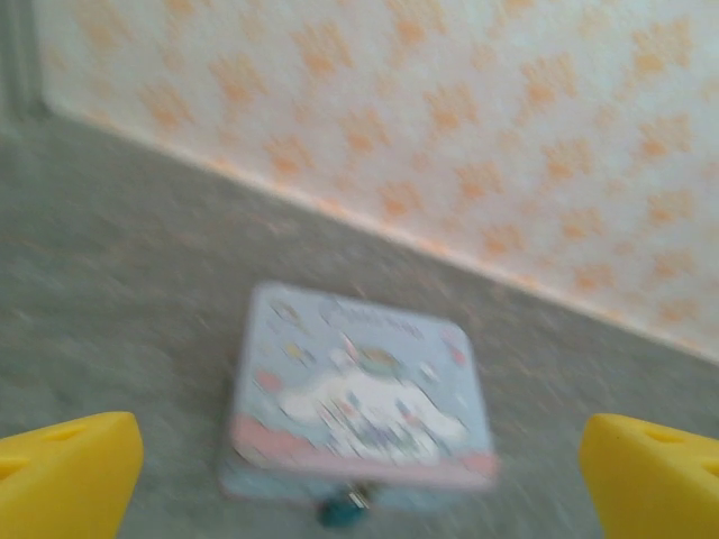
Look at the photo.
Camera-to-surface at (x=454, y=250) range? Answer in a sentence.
I'd say 57.1 cm.
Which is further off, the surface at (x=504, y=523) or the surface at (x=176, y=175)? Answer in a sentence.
It's the surface at (x=176, y=175).
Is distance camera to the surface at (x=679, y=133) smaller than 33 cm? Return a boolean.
false
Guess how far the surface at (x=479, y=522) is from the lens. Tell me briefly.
Close to 34.1 cm.
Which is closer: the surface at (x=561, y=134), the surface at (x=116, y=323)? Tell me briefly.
The surface at (x=116, y=323), it seems.
